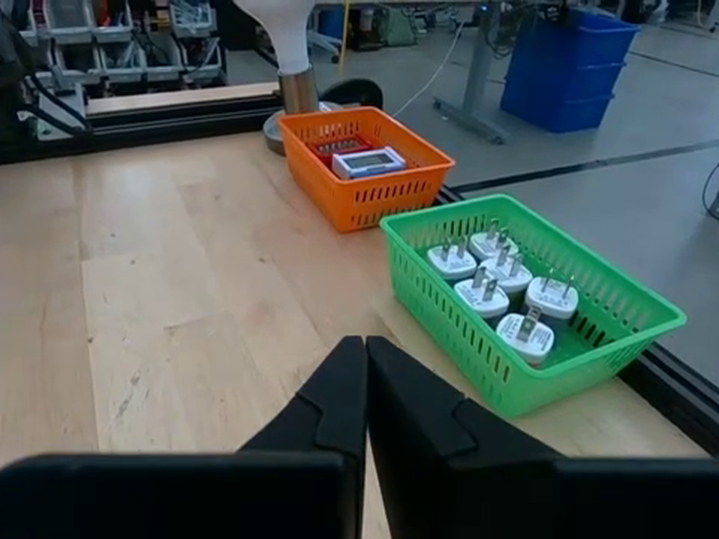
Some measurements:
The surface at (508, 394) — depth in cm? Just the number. 26.5
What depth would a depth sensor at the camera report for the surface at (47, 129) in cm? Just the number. 50.3
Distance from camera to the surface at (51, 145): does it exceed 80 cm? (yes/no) no
